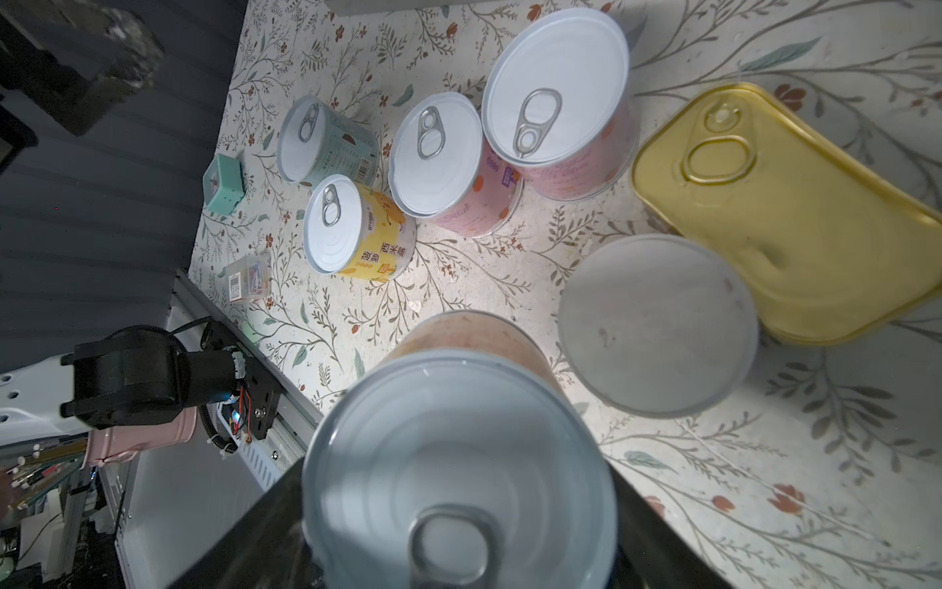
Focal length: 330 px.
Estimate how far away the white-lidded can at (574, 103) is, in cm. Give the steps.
Real span ≈ 7.6 cm
Endpoints: (481, 115), (631, 97)
Span in pixels = √((631 − 481)² + (115 − 97)²) = 151 px
Distance = focal length × real span ÷ span in pixels = 330 × 7.6 ÷ 151 = 16.6 cm
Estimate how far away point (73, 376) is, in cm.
30.6
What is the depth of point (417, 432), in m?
0.077
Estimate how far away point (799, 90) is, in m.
0.160
